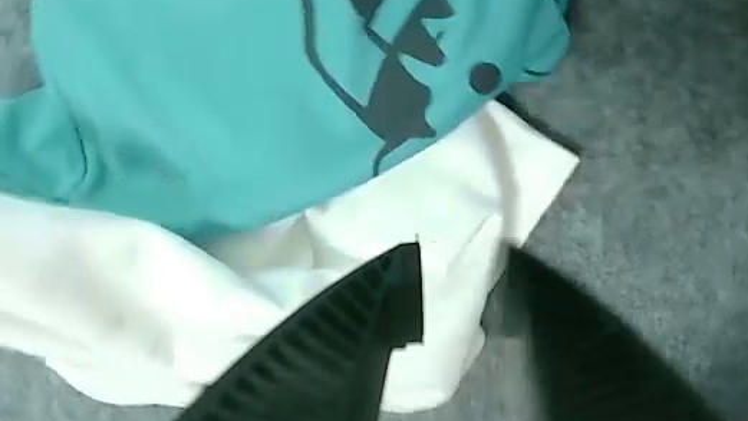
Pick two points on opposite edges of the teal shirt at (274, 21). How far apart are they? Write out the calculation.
Actual size: about 17.2 cm
Endpoints: (33, 21), (564, 21)
Size in the image = 564 - 33 = 531 px
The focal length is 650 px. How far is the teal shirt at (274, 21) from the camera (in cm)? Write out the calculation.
Distance from the camera = focal length * actual size / size in the image = 650 * 17.2 / 531 = 21.1 cm
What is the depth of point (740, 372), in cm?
21.6
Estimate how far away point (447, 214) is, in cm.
20.0
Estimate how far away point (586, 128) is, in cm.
21.7
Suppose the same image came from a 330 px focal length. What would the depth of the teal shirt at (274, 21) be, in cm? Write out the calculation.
Distance from the camera = focal length * actual size / size in the image = 330 * 17.2 / 531 = 10.7 cm
